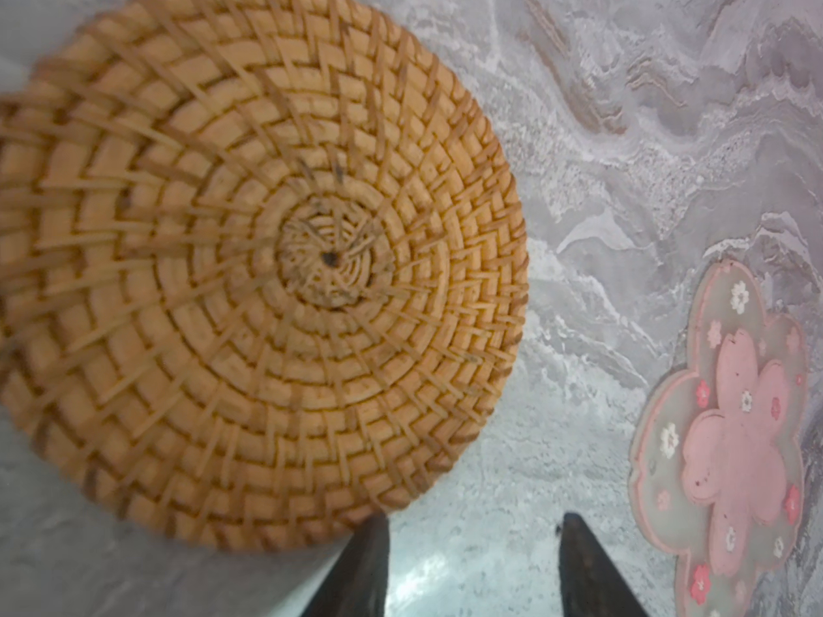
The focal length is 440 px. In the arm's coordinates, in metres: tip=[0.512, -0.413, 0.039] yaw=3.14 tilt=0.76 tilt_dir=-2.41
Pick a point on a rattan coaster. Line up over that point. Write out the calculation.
Rattan coaster: at (240, 261)
Where the gripper would land: (424, 504)
Gap right in the image ≈ -0.042 m
Gap up in the image ≈ 0.055 m
Image right, in the arm's axes = (cos(yaw), sin(yaw)) = (cos(3.14), sin(3.14)) = (-1.000, 0.002)
Image up, in the arm's axes = (-sin(yaw), cos(yaw)) = (-0.002, -1.000)
Move = gap right * image right + gap up * image up = -0.042 * (-1.000, 0.002) + 0.055 * (-0.002, -1.000) = (0.042, -0.055) m
Goal = tip + move = (0.512, -0.413) + (0.042, -0.055) = (0.554, -0.468) m
Length of the move = sqrt(0.042^2 + (-0.055)^2) = 0.069 m
Lined up before the move (within 0.02 m)? 0.069 >= 0.02, so no
